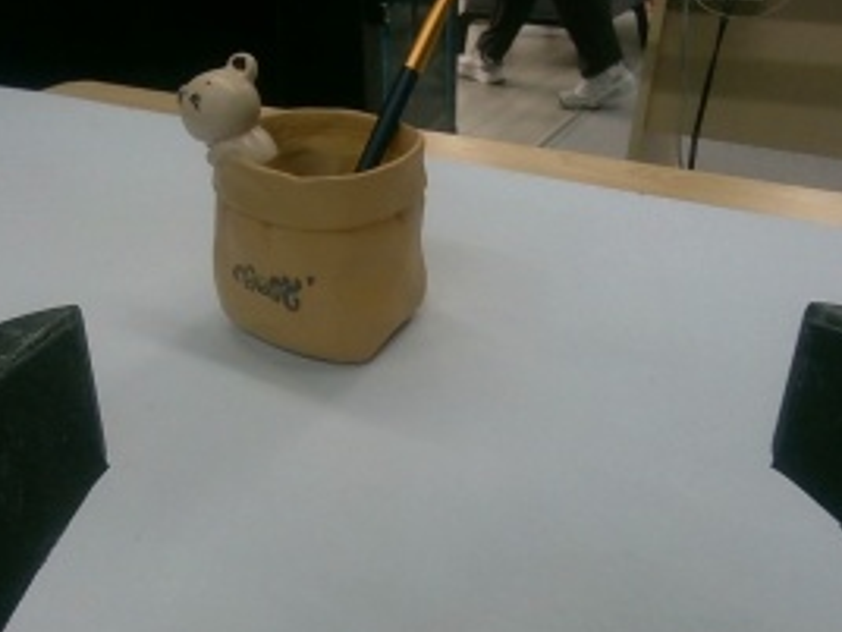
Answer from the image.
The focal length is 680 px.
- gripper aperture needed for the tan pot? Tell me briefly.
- A gripper closing on the tan pot needs an opening of about 0.075 m.
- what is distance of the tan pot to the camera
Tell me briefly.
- The estimated depth of the tan pot from the camera is 0.229 m.
